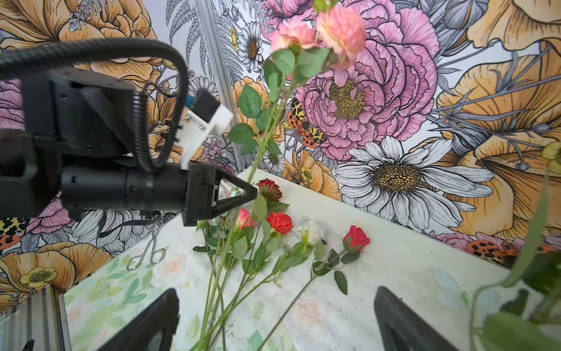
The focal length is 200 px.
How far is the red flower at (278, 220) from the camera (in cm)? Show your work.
Real size ≈ 6.9 cm
Edges: (271, 214), (290, 229)
Size in pixels = sqrt((290 - 271)^2 + (229 - 214)^2) = 24 px
Distance from the camera = focal length * real size / size in pixels = 200 * 6.9 / 24 = 57.5 cm
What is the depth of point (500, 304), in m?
0.381
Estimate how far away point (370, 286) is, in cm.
43.4
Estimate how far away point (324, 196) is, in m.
0.682
